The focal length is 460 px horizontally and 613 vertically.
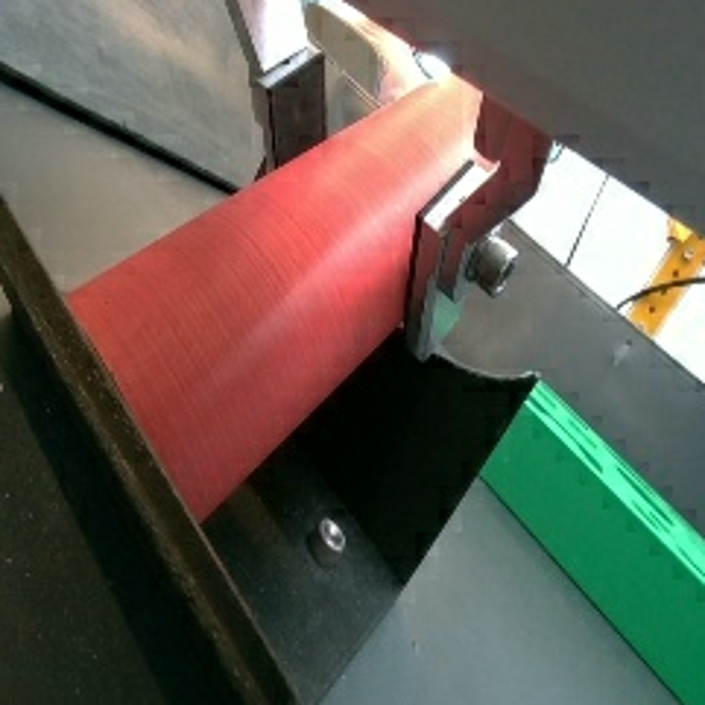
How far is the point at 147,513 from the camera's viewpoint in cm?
6.7

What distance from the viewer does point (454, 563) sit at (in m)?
0.209

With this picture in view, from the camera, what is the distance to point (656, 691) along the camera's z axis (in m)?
0.259

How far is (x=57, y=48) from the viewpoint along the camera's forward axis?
268 mm

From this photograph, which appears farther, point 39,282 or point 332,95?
point 332,95

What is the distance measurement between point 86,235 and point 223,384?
5.52 inches

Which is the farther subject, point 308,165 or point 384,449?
point 384,449

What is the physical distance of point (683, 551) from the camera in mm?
302

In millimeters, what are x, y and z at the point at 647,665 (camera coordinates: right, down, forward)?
(176, 140, 278)

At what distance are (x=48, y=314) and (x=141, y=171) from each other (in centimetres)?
24.6

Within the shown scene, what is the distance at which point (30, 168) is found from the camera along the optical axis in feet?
0.661

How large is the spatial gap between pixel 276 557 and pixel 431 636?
68 millimetres

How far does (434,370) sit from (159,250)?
0.088 metres

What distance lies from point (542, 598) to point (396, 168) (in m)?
0.202

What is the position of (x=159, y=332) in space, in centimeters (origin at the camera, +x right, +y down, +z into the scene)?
(-3.9, -0.3, 9.1)

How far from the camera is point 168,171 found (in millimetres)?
336

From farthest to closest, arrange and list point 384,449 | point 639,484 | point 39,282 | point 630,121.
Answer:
point 639,484 → point 384,449 → point 39,282 → point 630,121

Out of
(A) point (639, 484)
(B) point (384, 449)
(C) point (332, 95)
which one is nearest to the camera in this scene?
(B) point (384, 449)

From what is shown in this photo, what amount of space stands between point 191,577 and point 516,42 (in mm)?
72

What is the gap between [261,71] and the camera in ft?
0.426

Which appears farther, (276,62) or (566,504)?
(566,504)

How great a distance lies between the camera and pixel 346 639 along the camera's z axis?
0.402 ft

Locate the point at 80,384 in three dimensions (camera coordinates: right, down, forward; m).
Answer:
(-0.048, 0.004, 0.078)
